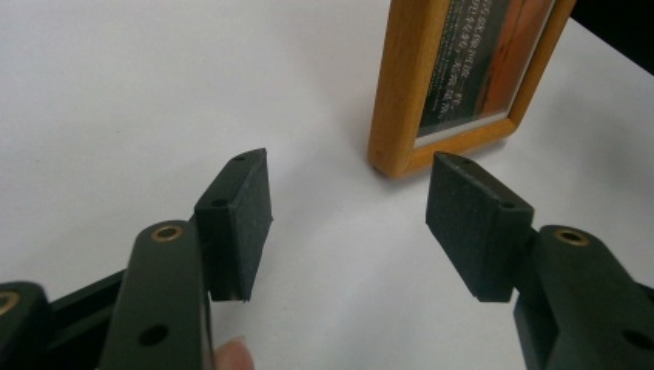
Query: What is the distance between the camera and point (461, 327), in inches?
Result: 5.7 in
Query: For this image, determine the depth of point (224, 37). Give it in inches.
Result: 7.8 in
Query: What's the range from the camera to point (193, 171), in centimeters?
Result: 14.5 cm
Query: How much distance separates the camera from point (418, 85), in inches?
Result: 5.5 in
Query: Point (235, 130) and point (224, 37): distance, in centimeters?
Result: 7.1 cm
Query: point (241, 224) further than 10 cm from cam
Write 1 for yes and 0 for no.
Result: 0
